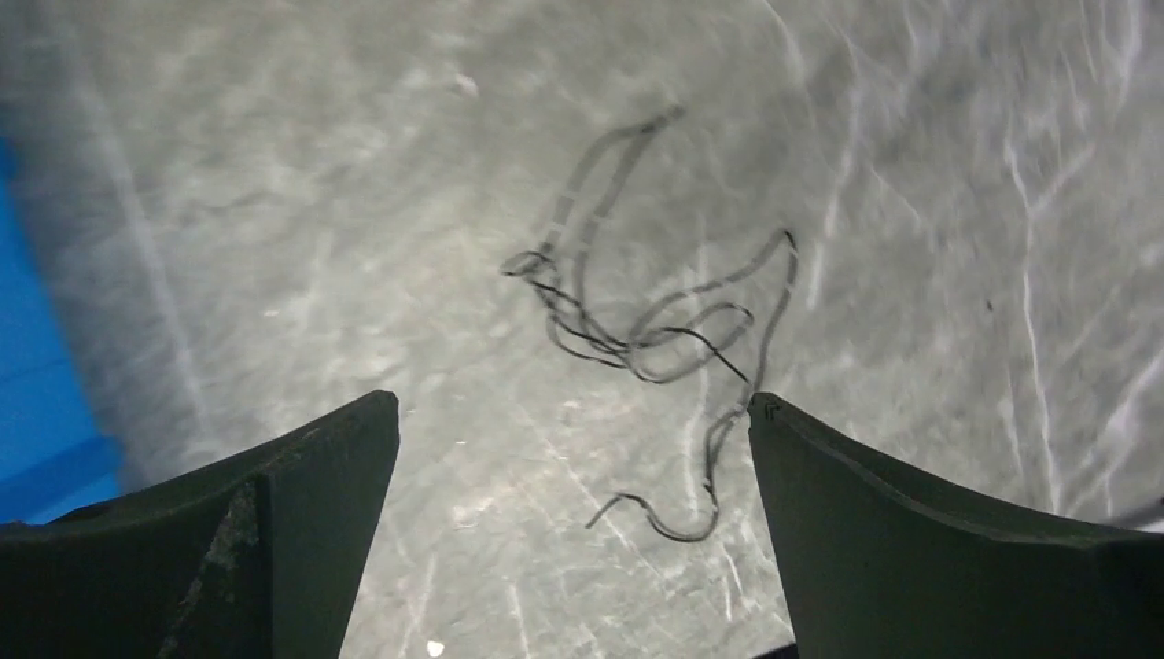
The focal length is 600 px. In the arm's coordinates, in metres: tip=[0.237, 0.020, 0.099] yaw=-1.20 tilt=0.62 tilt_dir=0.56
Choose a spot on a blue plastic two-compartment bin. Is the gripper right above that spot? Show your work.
Blue plastic two-compartment bin: pixel (58, 459)
Where the gripper would land: (612, 311)
Offset right in the picture: about -0.241 m
Offset up in the picture: about -0.066 m
Picture right, in the arm's axes = (cos(yaw), sin(yaw)) = (cos(-1.20), sin(-1.20)) = (0.362, -0.932)
Picture up, in the arm's axes = (-sin(yaw), cos(yaw)) = (0.932, 0.362)
Move = offset right * picture right + offset up * picture up = -0.241 * (0.362, -0.932) + (-0.066) * (0.932, 0.362) = (-0.149, 0.201) m
New position = tip + move = (0.237, 0.020) + (-0.149, 0.201) = (0.088, 0.221) m
Length of the move = sqrt((-0.149)^2 + 0.201^2) = 0.250 m
Lined up (within 0.02 m)? 0.250 >= 0.02, so no
